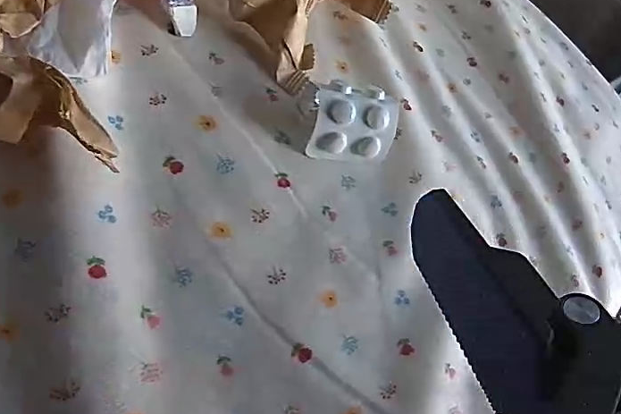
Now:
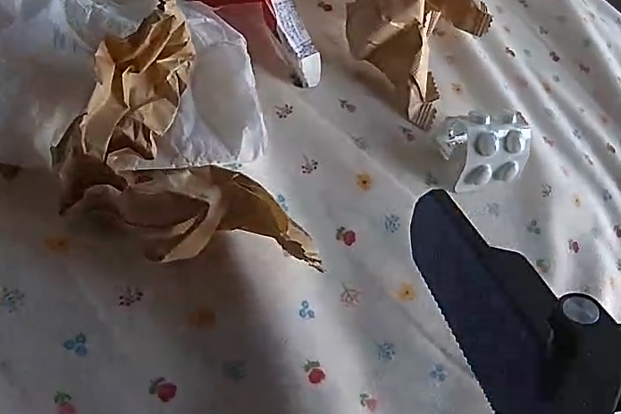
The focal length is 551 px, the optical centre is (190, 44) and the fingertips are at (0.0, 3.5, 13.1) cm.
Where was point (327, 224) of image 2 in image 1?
[157, 150]
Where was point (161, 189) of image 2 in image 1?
out of view
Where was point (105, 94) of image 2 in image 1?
out of view
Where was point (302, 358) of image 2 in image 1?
[87, 252]
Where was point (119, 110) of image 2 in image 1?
out of view
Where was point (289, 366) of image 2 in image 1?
[71, 255]
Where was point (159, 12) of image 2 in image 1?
out of view
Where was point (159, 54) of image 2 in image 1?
out of view
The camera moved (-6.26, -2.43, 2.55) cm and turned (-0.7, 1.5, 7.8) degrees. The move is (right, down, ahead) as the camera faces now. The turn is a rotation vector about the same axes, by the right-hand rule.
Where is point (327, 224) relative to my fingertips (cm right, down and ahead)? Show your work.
In image 1: (157, 150)
Lens distortion: significant, but it mostly cancels in the depth
Without the rotation = (157, 150) rotated by (0.7, -1.5, -7.8) degrees = (157, 148)
Parallax in x = 157 - 327 = -170 px
Pixels from centre = 157 - 190 = -33 px
Depth = (focal length * move right - pixels from centre * move ahead) / parallax = (551 * (-6.26) - (-33) * 2.55) / (-170) = (-3449.26 - (-84.15)) / (-170) = -3365.11 / (-170) = 19.8 cm
Right of the camera: about 5.2 cm
Down from the camera: about 6.9 cm
Offset = (right, down, depth) - fingertips = (5.2, 6.9, 19.8) - (0.0, 3.5, 13.1) = (5.2, 3.4, 6.7) cm
Is that point where the fingertips would close? no
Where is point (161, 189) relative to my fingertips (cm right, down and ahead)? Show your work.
In image 1: out of view, so can't triangulate
Depth: about 14.6 cm
Right of the camera = (x - centre x) * depth / focal length = (161 - 190) * 14.6 / 551 = -0.8 cm
Down from the camera = (y - centre y) * depth / focal length = (189 - 44) * 14.6 / 551 = 3.8 cm
Offset = (right, down, depth) - fingertips = (-0.8, 3.8, 14.6) - (0.0, 3.5, 13.1) = (-0.8, 0.3, 1.5) cm
Is that point where the fingertips would close? maybe
